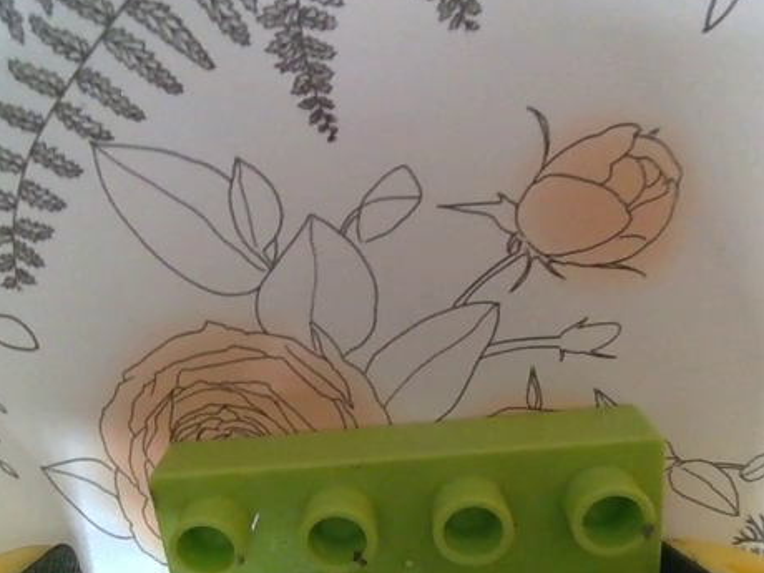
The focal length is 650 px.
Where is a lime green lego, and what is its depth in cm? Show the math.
Position in the image: (475, 542)
Opposite edges: (172, 571), (660, 529)
Size in the image = sqrt((660 - 172)^2 + (571 - 529)^2) = 490 px
Real size: about 6.3 cm
Distance = focal length * real size / size in the image = 650 * 6.3 / 490 = 8.4 cm
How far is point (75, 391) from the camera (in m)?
0.09
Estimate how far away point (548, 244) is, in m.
0.08
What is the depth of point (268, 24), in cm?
7.3
